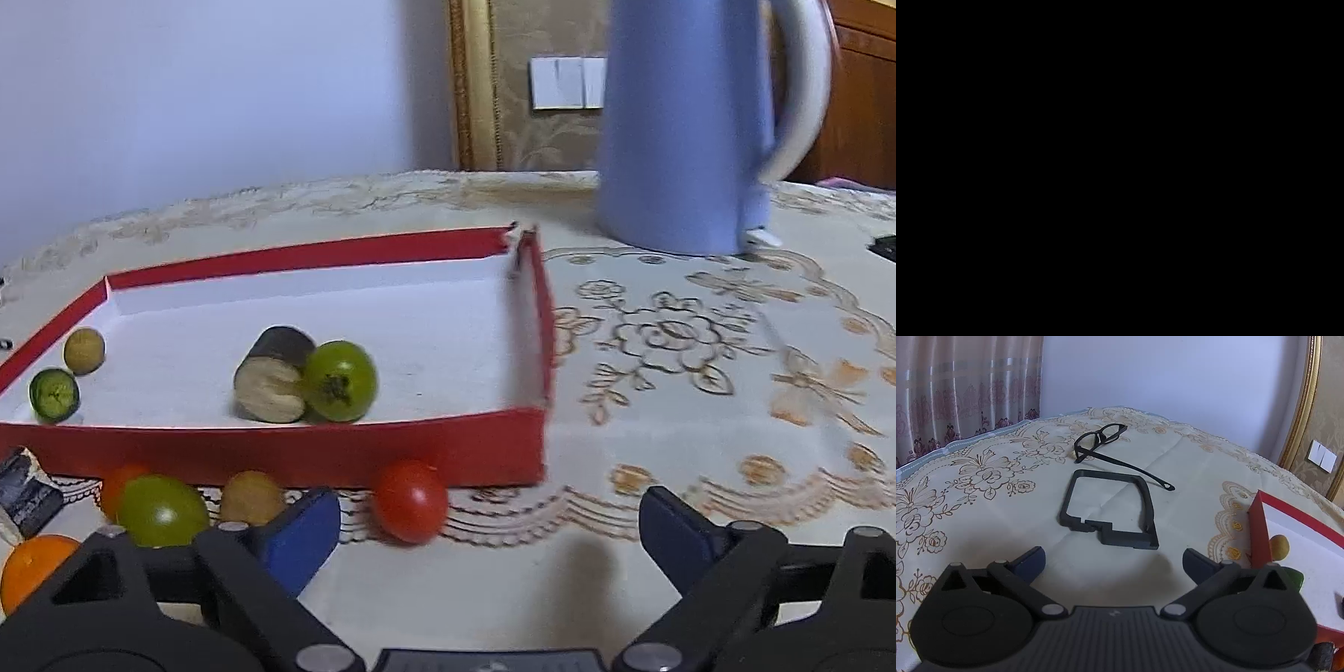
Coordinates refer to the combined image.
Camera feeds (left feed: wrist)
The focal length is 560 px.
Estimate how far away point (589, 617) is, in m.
0.148
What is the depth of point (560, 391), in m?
0.249
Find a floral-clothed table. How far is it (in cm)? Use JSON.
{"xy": [757, 447], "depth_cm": 20.4}
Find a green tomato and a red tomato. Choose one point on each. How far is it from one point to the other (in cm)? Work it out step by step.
Green tomato: at (341, 381), depth ≈ 21.7 cm
Red tomato: at (410, 500), depth ≈ 16.9 cm
Gap in the image plane ≈ 4.9 cm
Depth gap = 21.7 − 16.9 = 4.8 cm
Distance = √(gap in the image plane² + depth gap²) = √(4.9² + 4.8²) = 6.9 cm
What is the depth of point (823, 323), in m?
0.286
